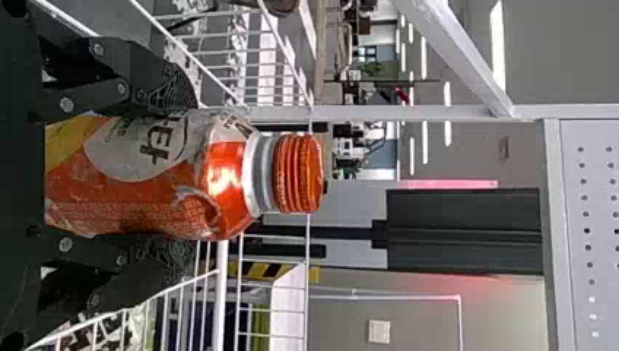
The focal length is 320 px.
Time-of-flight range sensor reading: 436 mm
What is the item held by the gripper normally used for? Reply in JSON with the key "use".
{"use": "holding a drink"}

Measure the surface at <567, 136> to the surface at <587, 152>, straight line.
About 2.4 cm apart.

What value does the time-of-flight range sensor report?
The time-of-flight range sensor reports 436 mm.

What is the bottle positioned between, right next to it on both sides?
The black gripper fingers

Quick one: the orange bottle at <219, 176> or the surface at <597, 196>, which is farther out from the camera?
The surface at <597, 196> is more distant.

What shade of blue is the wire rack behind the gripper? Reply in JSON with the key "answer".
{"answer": "The wire rack is not blue; it is white."}

